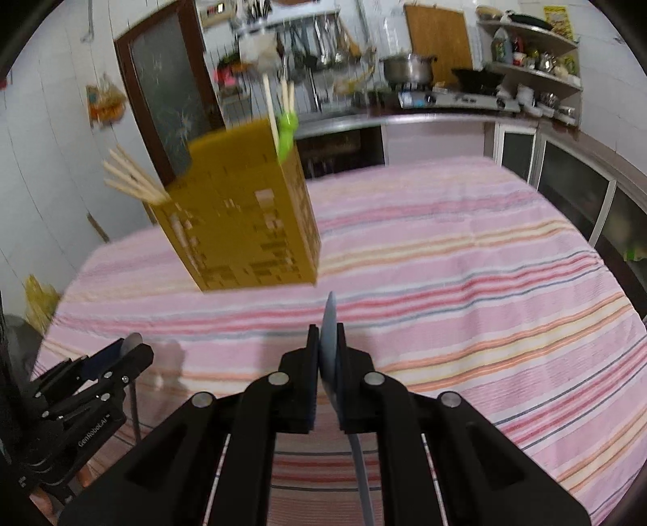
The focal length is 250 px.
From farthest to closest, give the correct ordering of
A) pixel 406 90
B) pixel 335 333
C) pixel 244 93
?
pixel 244 93 → pixel 406 90 → pixel 335 333

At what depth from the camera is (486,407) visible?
0.417 ft

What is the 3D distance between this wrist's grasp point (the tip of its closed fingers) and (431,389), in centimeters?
9.6

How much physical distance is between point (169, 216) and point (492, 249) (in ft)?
1.137

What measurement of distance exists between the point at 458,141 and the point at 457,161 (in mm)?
761

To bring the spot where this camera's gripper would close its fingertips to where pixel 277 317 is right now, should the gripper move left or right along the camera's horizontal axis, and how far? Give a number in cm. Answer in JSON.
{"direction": "left", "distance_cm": 4.7}

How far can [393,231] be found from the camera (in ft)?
0.955

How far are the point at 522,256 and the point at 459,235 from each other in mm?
82

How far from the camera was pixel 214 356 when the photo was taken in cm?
21.2

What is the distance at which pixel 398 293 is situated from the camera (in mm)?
225

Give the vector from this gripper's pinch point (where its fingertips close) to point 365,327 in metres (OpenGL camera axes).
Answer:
(0.033, -0.016, -0.077)

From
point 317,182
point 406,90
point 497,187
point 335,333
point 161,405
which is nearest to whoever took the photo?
point 335,333

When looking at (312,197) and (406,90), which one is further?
(406,90)

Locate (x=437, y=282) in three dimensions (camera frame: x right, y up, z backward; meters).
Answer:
(0.108, -0.016, -0.221)

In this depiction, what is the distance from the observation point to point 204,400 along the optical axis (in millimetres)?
61

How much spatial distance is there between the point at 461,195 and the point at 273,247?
0.278m

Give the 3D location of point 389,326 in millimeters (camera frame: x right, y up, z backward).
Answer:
(55, -51, -202)

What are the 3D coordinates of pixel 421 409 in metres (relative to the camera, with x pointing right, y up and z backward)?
(0.030, -0.045, -0.064)

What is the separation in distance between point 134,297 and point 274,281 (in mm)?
251

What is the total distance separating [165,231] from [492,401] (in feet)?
1.104

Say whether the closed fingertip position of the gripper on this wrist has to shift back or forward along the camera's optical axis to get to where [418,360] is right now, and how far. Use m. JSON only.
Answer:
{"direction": "forward", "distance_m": 0.043}

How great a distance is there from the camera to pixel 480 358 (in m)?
0.153

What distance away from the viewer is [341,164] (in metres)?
1.082

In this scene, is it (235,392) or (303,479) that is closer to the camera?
(303,479)

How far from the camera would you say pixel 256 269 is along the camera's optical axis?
25.4 cm

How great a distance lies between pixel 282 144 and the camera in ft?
0.708

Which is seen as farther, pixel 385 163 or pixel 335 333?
pixel 385 163
